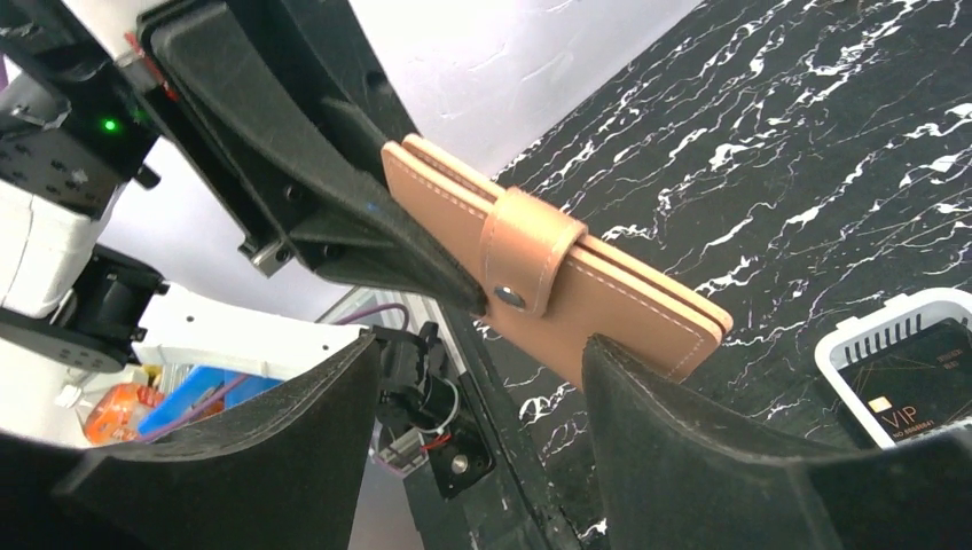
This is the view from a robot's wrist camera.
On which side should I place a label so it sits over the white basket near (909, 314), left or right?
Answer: right
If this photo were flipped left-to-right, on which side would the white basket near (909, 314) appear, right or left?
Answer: left
